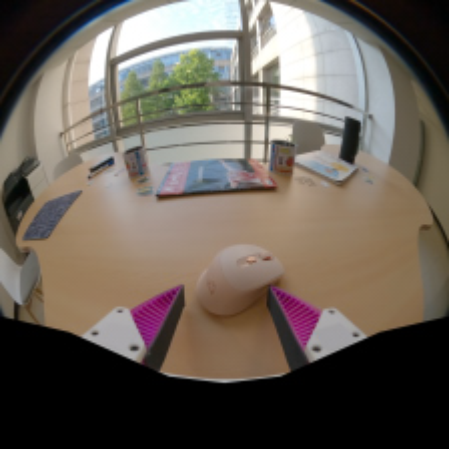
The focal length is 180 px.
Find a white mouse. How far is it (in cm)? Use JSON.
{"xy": [237, 277], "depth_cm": 17.9}
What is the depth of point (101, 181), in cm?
49.8
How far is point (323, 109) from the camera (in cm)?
144.9
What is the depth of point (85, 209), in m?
0.367
